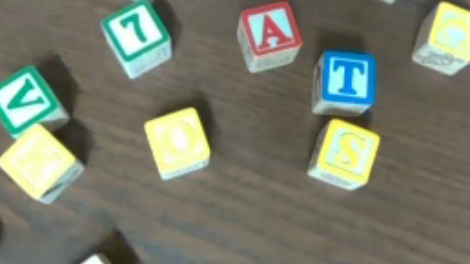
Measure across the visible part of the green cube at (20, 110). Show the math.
Real span ~ 3.2 cm
Endpoints: (1, 123), (51, 90)
Span in the image = sqrt((51 - 1)**2 + (123 - 90)**2) = 60 px
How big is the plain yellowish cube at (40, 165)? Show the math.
Real span ~ 3.5 cm
Endpoints: (17, 141), (63, 188)
Span in the image = sqrt((63 - 17)**2 + (188 - 141)**2) = 66 px
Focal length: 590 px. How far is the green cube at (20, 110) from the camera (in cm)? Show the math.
Distance = focal length * real span / span in the image = 590 * 3.2 / 60 = 31.5 cm
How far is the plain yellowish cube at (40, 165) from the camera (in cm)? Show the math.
Distance = focal length * real span / span in the image = 590 * 3.5 / 66 = 31.3 cm
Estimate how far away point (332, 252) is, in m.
0.35
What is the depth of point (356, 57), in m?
0.34
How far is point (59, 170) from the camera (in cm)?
31.4
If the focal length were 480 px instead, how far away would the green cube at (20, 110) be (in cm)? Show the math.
Distance = focal length * real span / span in the image = 480 * 3.2 / 60 = 25.6 cm
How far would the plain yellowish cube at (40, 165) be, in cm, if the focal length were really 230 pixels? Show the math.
Distance = focal length * real span / span in the image = 230 * 3.5 / 66 = 12.2 cm
